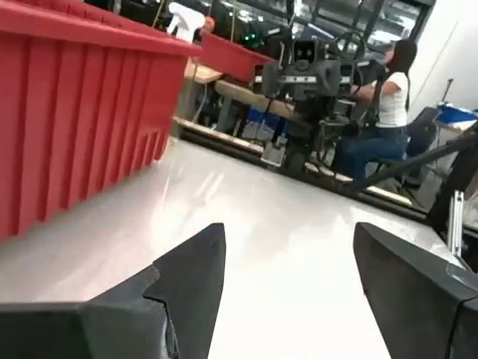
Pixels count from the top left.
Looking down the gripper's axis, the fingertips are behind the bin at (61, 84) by 193 millimetres.
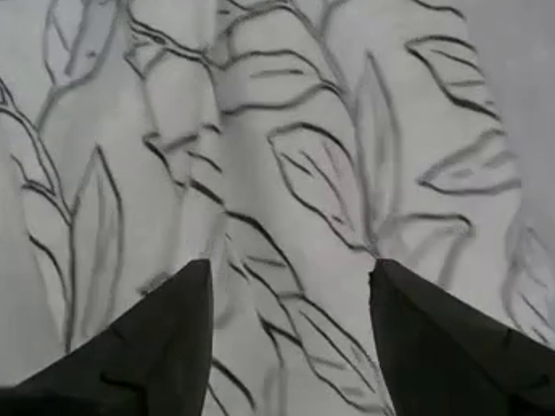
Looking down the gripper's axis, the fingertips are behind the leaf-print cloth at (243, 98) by 79 millimetres.
